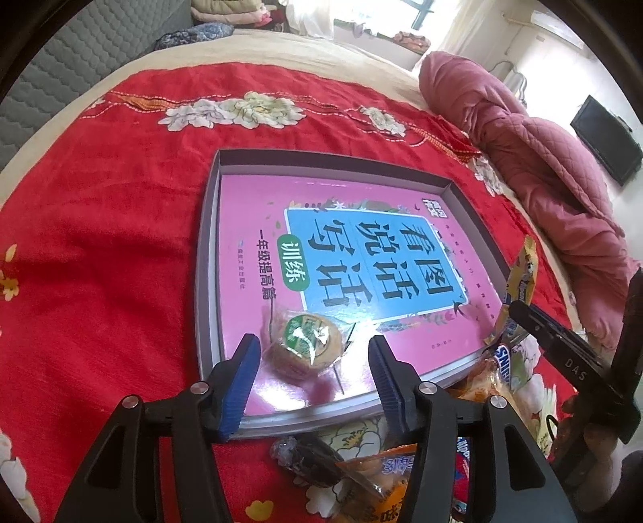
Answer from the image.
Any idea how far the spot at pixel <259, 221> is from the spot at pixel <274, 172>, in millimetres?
67 mm
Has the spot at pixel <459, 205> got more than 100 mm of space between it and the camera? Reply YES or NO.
YES
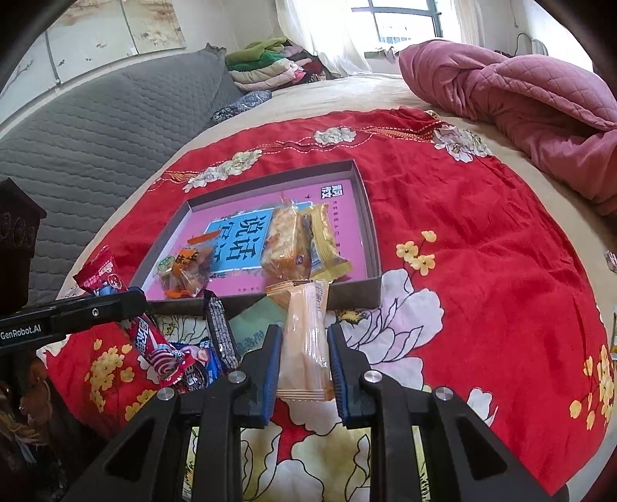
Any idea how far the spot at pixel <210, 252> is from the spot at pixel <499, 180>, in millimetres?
439 mm
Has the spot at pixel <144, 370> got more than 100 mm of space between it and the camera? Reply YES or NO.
YES
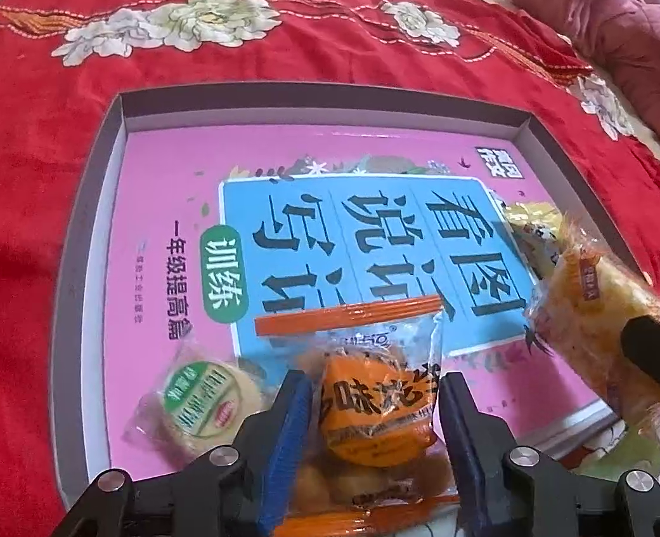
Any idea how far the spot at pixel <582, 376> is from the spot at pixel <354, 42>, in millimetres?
309 mm
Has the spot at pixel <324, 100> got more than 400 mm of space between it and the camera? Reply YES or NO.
NO
